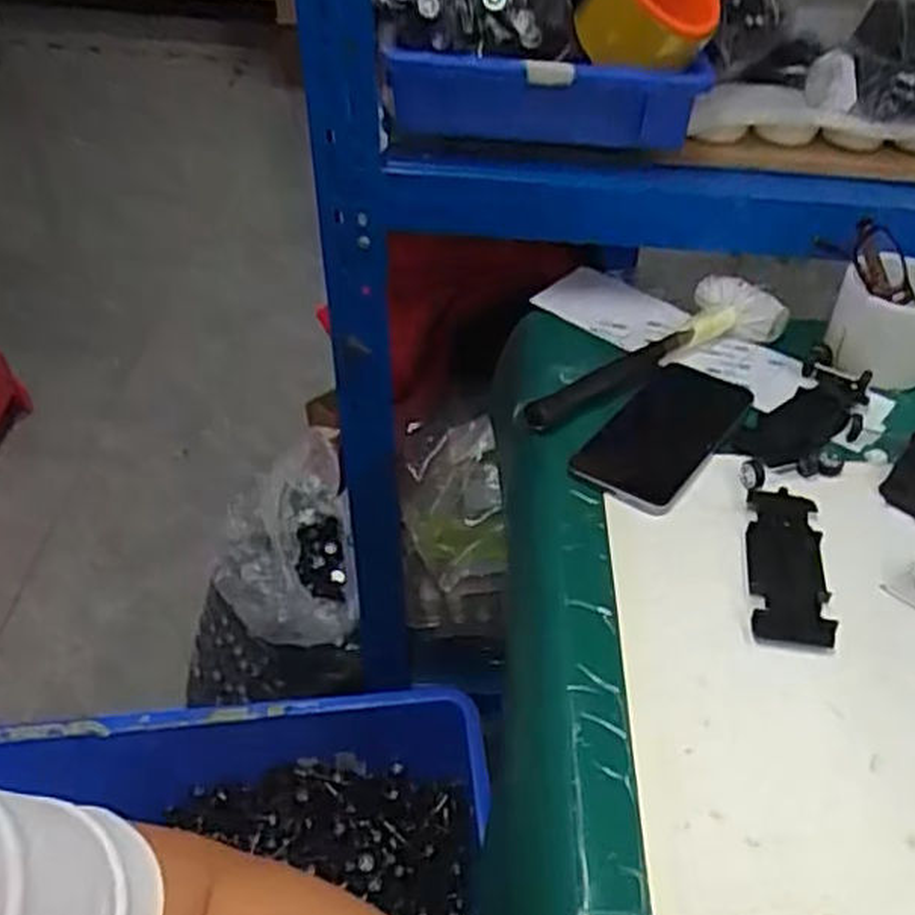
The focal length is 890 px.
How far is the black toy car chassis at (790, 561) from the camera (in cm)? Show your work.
Edges: (782, 489), (795, 647)
True size ≈ 9.8 cm
Apparent size = sqrt((795 - 782)^2 + (647 - 489)^2) = 159 px
Depth = focal length * true size / apparent size = 890 * 9.8 / 159 = 54.9 cm
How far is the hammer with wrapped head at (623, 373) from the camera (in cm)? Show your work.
Edges: (521, 413), (783, 305)
True size ≈ 22.1 cm
Apparent size = sqrt((783 - 521)^2 + (413 - 305)^2) = 283 px
Depth = focal length * true size / apparent size = 890 * 22.1 / 283 = 69.5 cm
